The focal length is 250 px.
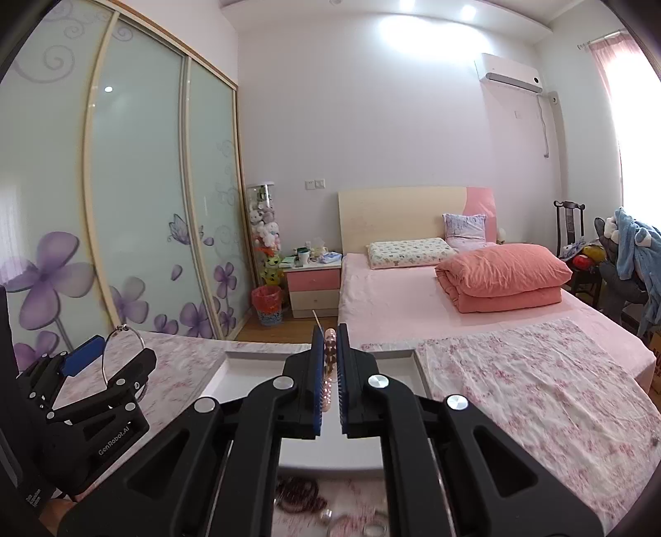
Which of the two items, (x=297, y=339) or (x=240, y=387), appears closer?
(x=240, y=387)

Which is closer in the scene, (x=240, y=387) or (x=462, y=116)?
(x=240, y=387)

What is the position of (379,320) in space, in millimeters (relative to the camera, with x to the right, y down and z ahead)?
(229, 240, 1143)

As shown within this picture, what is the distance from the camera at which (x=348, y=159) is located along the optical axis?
6.863 feet

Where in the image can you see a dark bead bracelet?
(298, 496)

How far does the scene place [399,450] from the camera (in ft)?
0.152

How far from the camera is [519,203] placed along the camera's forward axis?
6.637 feet

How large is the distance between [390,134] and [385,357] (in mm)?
2137

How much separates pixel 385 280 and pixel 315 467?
4.772 feet

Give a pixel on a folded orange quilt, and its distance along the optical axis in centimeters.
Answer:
(500,277), 98.1 centimeters

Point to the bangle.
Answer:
(124, 355)

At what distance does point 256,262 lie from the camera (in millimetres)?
2340

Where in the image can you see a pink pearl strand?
(329, 364)

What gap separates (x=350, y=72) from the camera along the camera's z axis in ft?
6.057

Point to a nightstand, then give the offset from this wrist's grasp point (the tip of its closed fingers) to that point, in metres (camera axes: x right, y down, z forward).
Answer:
[316, 285], offset (-0.108, 0.104, 1.908)

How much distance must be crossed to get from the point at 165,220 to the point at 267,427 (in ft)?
4.964

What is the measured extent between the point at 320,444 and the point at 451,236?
6.876 ft

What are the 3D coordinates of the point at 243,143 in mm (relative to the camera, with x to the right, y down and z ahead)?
(-821, -1173, 2111)

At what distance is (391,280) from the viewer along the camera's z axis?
1.583m

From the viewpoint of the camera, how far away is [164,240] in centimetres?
121.1

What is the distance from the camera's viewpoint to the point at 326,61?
182.4cm

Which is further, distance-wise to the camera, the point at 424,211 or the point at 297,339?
the point at 424,211
